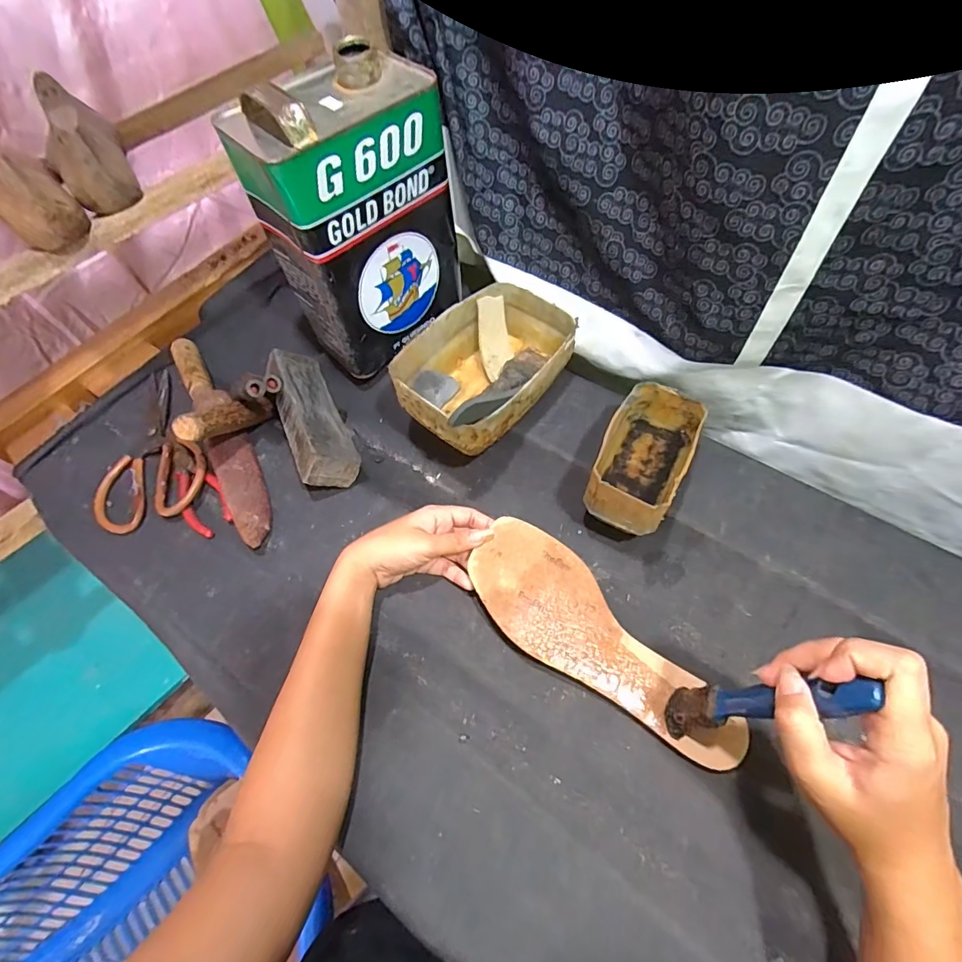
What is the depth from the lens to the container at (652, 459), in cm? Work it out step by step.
Opposite edges: (674, 389), (608, 525)
True size parallel to the image plane ≈ 13.8 cm
Size in pixels = √((674 - 608)² + (525 - 389)²) = 151 px
Focal length ≈ 480 px
Depth = focal length × true size / size in pixels = 480 × 13.8 / 151 = 43.9 cm
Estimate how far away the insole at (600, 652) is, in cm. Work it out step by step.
Opposite edges: (491, 526), (735, 767)
True size parallel to the image plane ≈ 26.8 cm
Size in pixels = √((735 - 491)² + (767 - 526)²) = 343 px
Depth = focal length × true size / size in pixels = 480 × 26.8 / 343 = 37.5 cm
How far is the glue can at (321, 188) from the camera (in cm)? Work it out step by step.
Opposite edges: (249, 88), (386, 366)
True size parallel to the image plane ≈ 31.1 cm
Size in pixels = √((386 - 249)² + (366 - 88)²) = 310 px
Depth = focal length × true size / size in pixels = 480 × 31.1 / 310 = 48.2 cm
